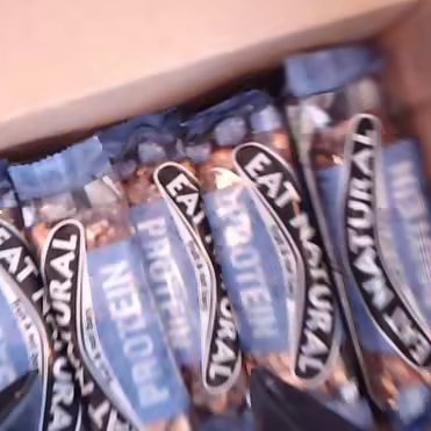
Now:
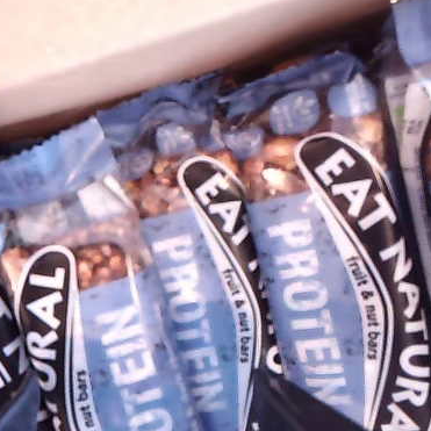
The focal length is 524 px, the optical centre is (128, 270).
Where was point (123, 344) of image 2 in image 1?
[118, 288]
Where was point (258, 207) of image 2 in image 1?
[210, 196]
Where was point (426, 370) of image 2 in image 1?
[328, 303]
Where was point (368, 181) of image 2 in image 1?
[279, 174]
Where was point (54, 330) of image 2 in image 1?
[69, 279]
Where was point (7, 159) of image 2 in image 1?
[37, 162]
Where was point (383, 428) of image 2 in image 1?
[303, 349]
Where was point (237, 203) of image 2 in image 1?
[196, 195]
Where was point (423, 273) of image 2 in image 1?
[321, 237]
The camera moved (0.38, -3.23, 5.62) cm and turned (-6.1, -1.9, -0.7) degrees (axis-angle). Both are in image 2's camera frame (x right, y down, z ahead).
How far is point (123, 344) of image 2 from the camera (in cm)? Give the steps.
Match in image 1: (118, 288)
Lens distortion: small
Corrected for the turn = (118, 288) rotated by (6.1, 1.9, 0.7) degrees = (136, 232)
Shift in y = 232 - 344 = -112 px
Pixels from centre = 232 - 270 = -38 px
Depth = (focal length * move down - pixels from centre * move ahead) / shift = (524 * (-3.23) - (-38) * 5.62) / (-112) = (-1692.52 - (-213.56)) / (-112) = -1478.96 / (-112) = 13.2 cm
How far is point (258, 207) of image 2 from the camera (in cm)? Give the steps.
Match in image 1: (210, 196)
Lens distortion: small
Corrected for the turn = (210, 196) rotated by (6.1, 1.9, 0.7) degrees = (231, 139)
Shift in y = 139 - 207 = -68 px
Pixels from centre = 139 - 270 = -131 px
Depth = (focal length * move down - pixels from centre * move ahead) / shift = (524 * (-3.23) - (-131) * 5.62) / (-68) = (-1692.52 - (-736.22)) / (-68) = -956.3 / (-68) = 14.1 cm
